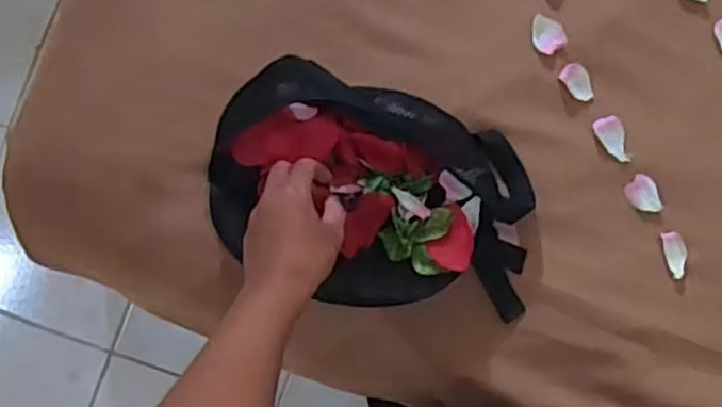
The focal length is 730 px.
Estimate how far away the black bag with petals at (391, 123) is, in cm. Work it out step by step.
Edges: (212, 148), (524, 254)
Real size ≈ 30.8 cm
Apparent size = √((524 − 212)² + (254 − 148)²) = 330 px
Depth = focal length × real size / apparent size = 730 × 30.8 / 330 = 68.1 cm
